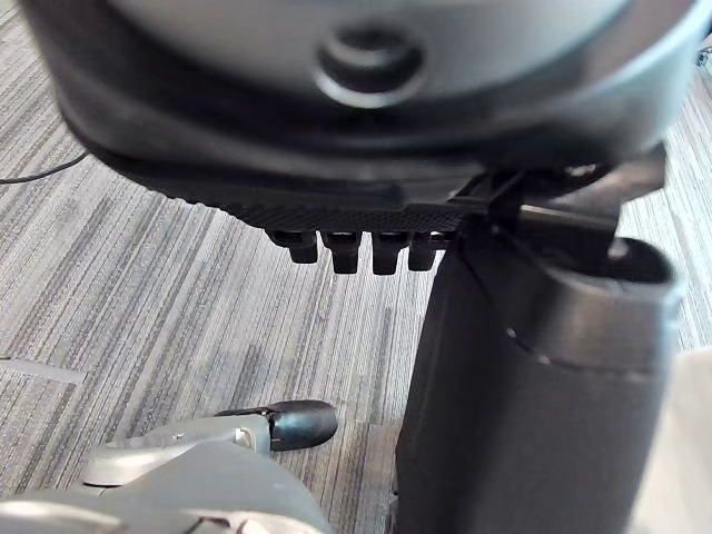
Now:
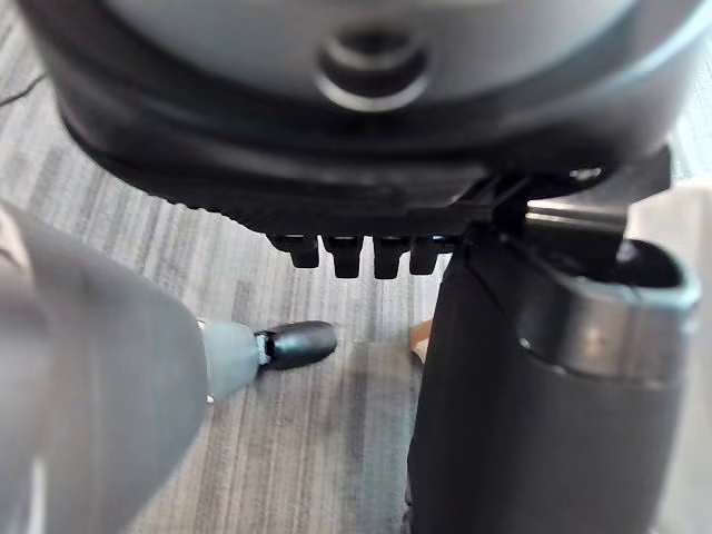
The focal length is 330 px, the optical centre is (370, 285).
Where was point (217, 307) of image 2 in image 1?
[225, 369]
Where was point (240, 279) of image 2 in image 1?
[252, 343]
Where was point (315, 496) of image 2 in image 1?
out of view
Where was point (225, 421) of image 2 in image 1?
hidden
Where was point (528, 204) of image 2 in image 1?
moved
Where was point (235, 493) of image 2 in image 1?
out of view
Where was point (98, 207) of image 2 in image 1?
[134, 259]
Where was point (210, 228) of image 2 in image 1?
[234, 290]
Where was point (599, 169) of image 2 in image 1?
on the gripper
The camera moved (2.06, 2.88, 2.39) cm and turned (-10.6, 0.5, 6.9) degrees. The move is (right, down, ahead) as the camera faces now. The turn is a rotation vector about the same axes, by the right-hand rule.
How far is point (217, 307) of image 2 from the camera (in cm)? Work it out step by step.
In image 1: (225, 369)
Lens distortion: small
Without the rotation = (225, 369) rotated by (10.6, -0.5, -6.9) degrees = (234, 323)
Disparity in x = 234 − 217 = 17 px
Pixels from centre = 234 − 370 = -136 px
Depth = (focal length × move right − pixels from centre × move ahead) ÷ disparity = (330 × 2.06 − (-136) × 2.39) ÷ 17 = (679.8 − (-325.04)) ÷ 17 = 1004.84 ÷ 17 = 59.1 cm
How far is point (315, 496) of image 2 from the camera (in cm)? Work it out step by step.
In image 1: out of view, so can't triangulate
Depth ≈ 55.8 cm
